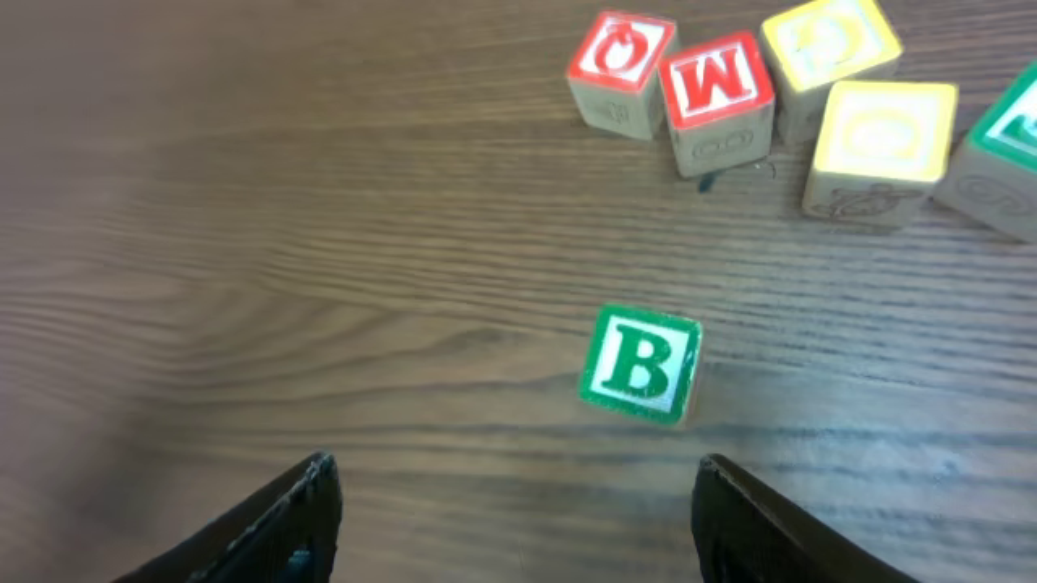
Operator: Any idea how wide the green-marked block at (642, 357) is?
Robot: ~1.1 in
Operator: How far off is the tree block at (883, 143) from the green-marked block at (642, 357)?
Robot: ~3.4 in
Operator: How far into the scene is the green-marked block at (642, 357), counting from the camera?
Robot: ~5.8 in
